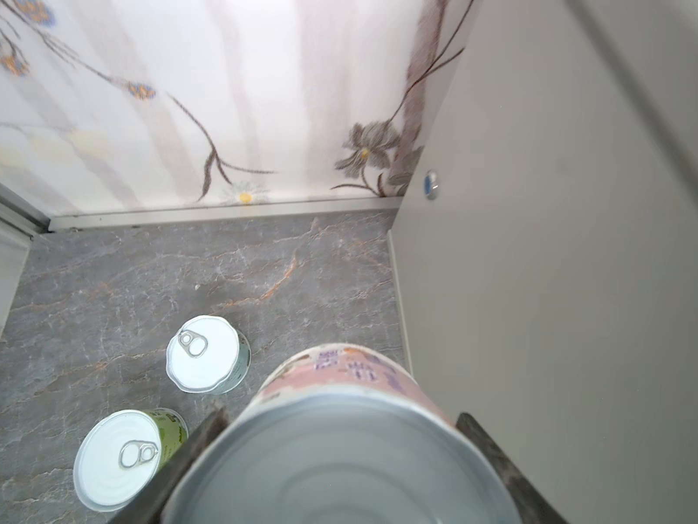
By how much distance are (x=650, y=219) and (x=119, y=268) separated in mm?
512

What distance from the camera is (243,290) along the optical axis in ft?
1.305

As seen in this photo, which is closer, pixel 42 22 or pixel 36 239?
pixel 42 22

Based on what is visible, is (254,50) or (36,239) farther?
(36,239)

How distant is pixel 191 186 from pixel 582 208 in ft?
1.502

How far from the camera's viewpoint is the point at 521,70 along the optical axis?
0.515 feet

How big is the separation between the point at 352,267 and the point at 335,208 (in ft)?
0.336

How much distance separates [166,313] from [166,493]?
37.4 cm

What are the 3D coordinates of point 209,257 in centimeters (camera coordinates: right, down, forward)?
(-20.1, -0.6, 41.2)

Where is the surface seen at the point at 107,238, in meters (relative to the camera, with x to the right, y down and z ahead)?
(-0.348, -0.032, 0.409)

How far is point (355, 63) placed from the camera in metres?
0.315

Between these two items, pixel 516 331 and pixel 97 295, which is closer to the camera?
pixel 516 331

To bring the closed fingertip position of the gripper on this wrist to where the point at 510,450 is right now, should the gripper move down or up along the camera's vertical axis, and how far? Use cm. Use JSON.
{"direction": "down", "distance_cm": 5.8}

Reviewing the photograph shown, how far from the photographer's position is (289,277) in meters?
0.413

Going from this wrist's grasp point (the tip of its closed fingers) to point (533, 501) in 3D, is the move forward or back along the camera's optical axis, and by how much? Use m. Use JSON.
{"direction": "back", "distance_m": 0.031}

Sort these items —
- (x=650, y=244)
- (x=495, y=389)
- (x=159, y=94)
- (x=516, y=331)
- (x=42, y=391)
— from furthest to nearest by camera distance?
1. (x=42, y=391)
2. (x=159, y=94)
3. (x=495, y=389)
4. (x=516, y=331)
5. (x=650, y=244)

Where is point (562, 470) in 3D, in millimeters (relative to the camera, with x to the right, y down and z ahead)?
(101, 93, 144)

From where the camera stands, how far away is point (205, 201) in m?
0.457

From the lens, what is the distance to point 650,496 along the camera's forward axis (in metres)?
0.106

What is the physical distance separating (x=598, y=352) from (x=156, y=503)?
0.508 ft

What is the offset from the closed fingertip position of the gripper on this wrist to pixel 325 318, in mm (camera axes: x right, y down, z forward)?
(-29, 22, 299)

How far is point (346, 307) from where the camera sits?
40.3 centimetres

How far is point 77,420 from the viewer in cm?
32.3

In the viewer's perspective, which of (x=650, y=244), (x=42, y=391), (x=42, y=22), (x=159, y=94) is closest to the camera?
(x=650, y=244)

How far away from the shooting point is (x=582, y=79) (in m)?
0.123

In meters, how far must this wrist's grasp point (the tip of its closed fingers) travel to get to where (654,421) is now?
0.108

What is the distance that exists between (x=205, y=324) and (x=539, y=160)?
325 millimetres
